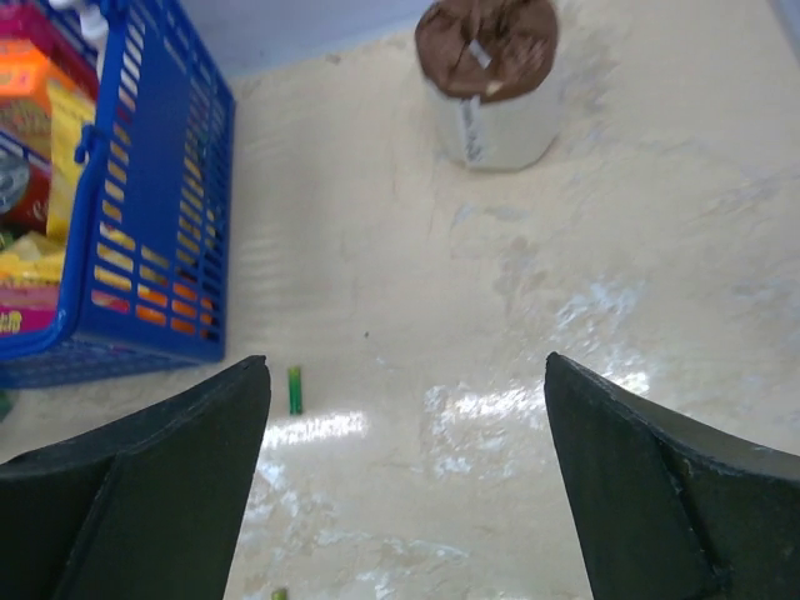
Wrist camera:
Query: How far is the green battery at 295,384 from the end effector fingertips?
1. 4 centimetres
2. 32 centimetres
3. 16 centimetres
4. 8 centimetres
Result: 2
